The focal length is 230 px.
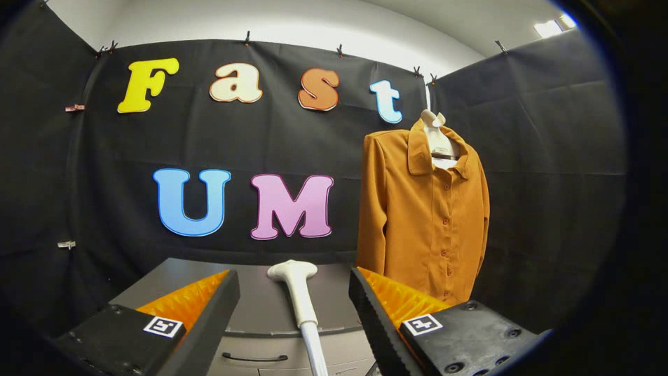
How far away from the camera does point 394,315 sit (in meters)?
0.092

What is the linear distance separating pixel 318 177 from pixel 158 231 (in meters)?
0.753

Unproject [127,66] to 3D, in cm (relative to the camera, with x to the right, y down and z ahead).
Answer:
(-97.7, -68.6, 61.1)

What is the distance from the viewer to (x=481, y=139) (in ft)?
3.396

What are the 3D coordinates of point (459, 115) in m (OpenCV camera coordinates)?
(0.783, -0.479, 1.183)

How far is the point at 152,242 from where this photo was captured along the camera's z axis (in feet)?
2.335

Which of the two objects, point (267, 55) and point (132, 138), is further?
point (267, 55)

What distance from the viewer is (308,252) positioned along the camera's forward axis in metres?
1.000

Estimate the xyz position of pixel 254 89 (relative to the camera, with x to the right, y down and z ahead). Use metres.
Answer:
(-0.346, -0.510, 0.897)

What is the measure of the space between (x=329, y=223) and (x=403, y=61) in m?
1.333

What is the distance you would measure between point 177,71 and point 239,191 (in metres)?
0.724

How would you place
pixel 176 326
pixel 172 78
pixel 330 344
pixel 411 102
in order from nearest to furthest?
pixel 176 326 < pixel 330 344 < pixel 172 78 < pixel 411 102

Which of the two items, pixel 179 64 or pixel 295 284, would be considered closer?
pixel 295 284

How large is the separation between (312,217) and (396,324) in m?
0.933

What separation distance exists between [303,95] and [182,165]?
660 mm

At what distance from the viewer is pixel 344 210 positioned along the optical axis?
42.10 inches

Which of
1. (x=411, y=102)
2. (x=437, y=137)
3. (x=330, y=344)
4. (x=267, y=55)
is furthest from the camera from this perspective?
(x=411, y=102)

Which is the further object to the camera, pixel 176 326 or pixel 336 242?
pixel 336 242

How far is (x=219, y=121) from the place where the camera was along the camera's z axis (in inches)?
33.01

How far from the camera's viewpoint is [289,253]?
37.89 inches

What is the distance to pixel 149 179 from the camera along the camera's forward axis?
711 mm

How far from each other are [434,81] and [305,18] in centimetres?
101.1

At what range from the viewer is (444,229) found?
52.9cm
